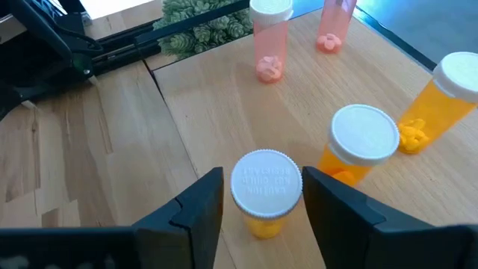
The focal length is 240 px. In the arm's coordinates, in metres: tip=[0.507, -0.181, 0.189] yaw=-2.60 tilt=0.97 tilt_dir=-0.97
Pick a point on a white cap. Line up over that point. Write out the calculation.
White cap: pixel (266, 178)
Going straight down, the gripper lands at: (266, 175)
Error right in the image ≈ 0.000 m
Error up in the image ≈ -0.010 m
Image right, in the arm's axes = (cos(yaw), sin(yaw)) = (cos(-2.60), sin(-2.60)) = (-0.857, -0.516)
Image up, in the arm's axes = (-sin(yaw), cos(yaw)) = (0.516, -0.857)
Move = error right · image right + error up · image up = 0.000 · (-0.857, -0.516) + (-0.010) · (0.516, -0.857) = (-0.005, 0.009) m
Goal = tip + move = (0.507, -0.181) + (-0.005, 0.009) = (0.502, -0.172) m
Length of the move = √((-0.005)² + 0.009²) = 0.010 m
Already lined up (within 0.02 m)? 0.010 < 0.02, so yes
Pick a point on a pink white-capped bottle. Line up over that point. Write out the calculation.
Pink white-capped bottle: pixel (269, 11)
Going straight down, the gripper lands at: (266, 175)
Error right in the image ≈ 0.007 m
Error up in the image ≈ 0.096 m
Image right, in the arm's axes = (cos(yaw), sin(yaw)) = (cos(-2.60), sin(-2.60)) = (-0.857, -0.516)
Image up, in the arm's axes = (-sin(yaw), cos(yaw)) = (0.516, -0.857)
Move = error right · image right + error up · image up = 0.007 · (-0.857, -0.516) + 0.096 · (0.516, -0.857) = (0.044, -0.086) m
Goal = tip + move = (0.507, -0.181) + (0.044, -0.086) = (0.551, -0.267) m
Length of the move = √(0.044² + (-0.086)²) = 0.097 m
Already lined up (within 0.02 m)? 0.097 ≥ 0.02, so no
